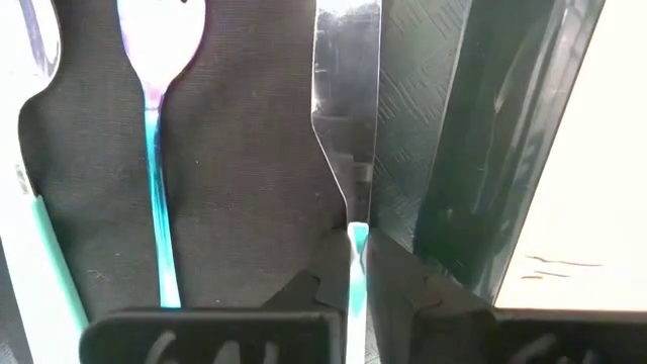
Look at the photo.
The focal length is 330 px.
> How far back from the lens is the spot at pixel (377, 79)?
The depth is 0.092 m.
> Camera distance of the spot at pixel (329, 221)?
About 0.106 m from the camera.
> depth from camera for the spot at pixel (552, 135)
0.093 m from the camera.
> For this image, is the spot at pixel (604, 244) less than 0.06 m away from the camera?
no
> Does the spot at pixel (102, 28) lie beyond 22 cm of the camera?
no
